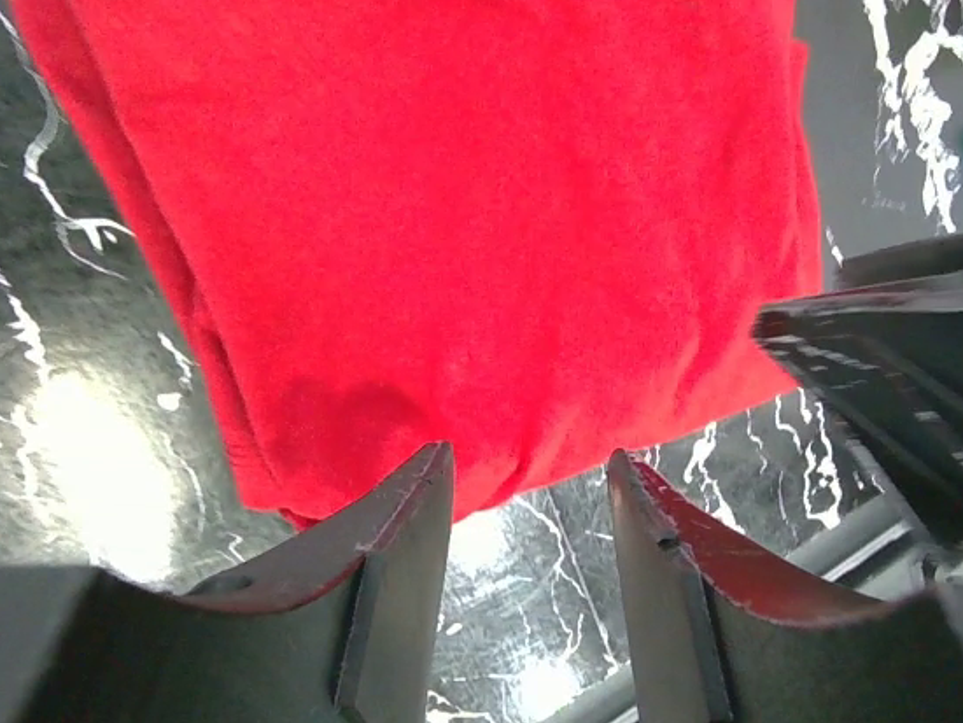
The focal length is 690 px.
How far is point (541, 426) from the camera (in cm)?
25.4
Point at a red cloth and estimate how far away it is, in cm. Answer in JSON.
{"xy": [485, 202], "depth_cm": 22.9}
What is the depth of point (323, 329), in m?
0.22
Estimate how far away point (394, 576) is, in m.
0.09
